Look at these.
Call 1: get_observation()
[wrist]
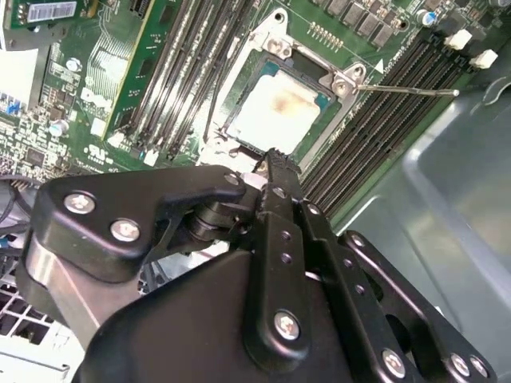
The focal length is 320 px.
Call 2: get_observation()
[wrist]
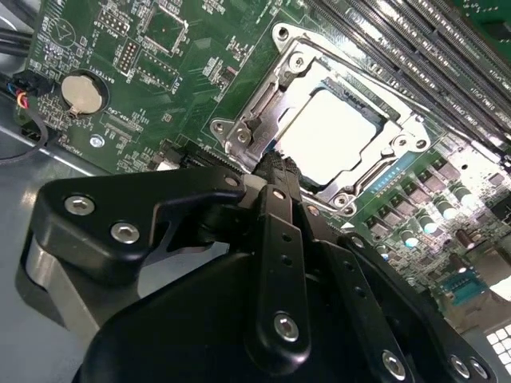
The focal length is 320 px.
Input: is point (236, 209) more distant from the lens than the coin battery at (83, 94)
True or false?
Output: false
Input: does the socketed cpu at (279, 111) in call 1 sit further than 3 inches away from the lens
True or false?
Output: true
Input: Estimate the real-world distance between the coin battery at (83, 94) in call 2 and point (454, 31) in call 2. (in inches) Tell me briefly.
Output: 6.9 inches
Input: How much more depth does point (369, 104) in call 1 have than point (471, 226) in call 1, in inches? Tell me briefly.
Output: Something like 1.8 inches.
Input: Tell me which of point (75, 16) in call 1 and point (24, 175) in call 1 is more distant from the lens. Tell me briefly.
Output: I think point (24, 175) in call 1.
